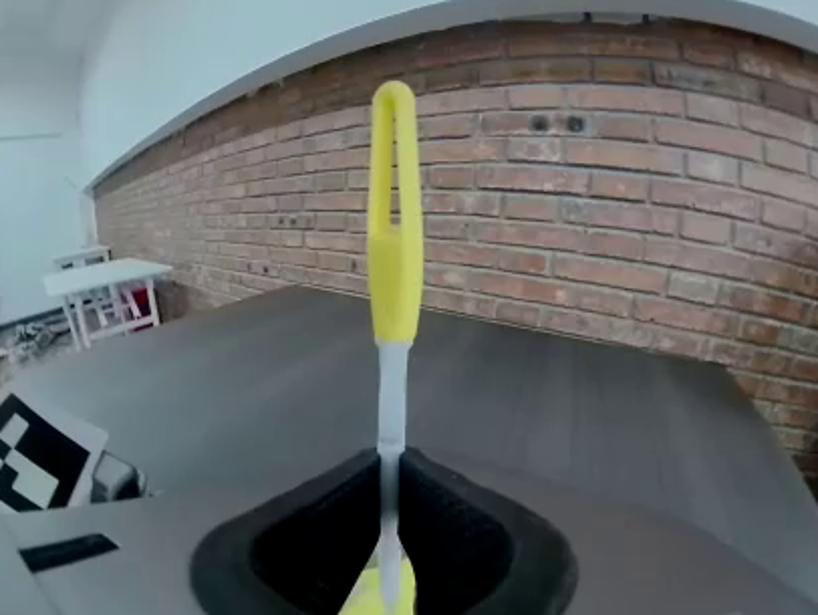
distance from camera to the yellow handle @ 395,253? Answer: Somewhere near 100 millimeters.
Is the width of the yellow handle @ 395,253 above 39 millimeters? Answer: No
